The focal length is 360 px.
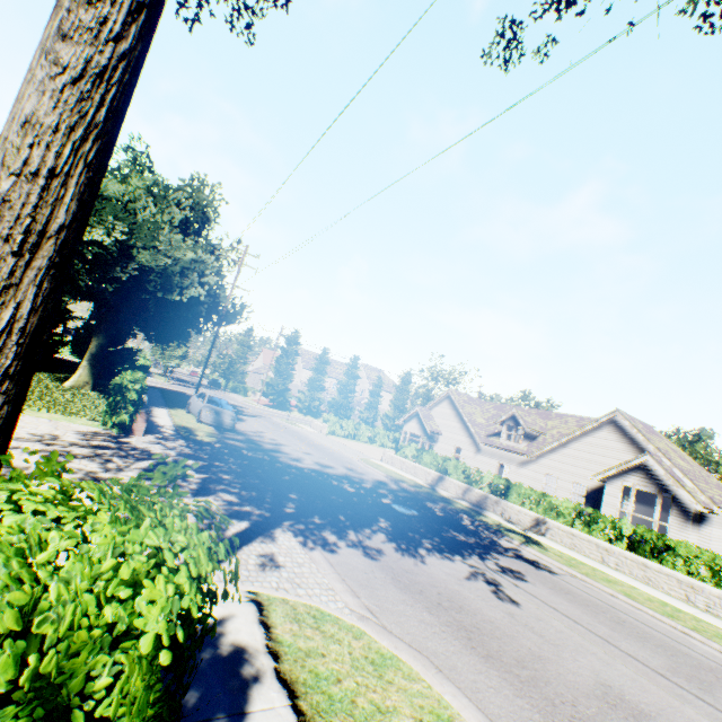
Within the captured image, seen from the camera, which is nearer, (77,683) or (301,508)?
(77,683)

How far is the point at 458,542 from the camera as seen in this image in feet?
37.2

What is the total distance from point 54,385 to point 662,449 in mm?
34052

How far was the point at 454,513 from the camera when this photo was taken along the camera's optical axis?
50.9ft

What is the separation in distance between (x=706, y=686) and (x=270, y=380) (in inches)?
1949

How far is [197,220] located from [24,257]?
79.4 feet

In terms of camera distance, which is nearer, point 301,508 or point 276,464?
point 301,508

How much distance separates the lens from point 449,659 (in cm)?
518

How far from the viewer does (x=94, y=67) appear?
222cm

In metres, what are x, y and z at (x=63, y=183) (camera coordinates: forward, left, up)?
(2.21, 1.82, 1.09)

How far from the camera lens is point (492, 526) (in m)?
14.6

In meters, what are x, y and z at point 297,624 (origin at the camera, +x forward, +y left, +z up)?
(4.83, 0.85, -3.53)

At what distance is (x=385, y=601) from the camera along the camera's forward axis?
6.27 metres

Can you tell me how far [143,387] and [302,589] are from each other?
11.0m

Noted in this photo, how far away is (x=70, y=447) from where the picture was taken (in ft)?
32.0

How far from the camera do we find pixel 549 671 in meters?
5.61

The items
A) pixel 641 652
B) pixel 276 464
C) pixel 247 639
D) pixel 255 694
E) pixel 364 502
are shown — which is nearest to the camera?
pixel 255 694

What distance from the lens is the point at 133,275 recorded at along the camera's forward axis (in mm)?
18047

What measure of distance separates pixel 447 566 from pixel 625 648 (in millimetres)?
3627

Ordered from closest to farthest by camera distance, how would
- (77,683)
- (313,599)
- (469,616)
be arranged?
(77,683), (313,599), (469,616)

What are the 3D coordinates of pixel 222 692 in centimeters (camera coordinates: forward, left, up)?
(349, 134, -320)

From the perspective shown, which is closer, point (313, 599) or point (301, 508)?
point (313, 599)

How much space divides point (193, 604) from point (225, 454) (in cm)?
1347
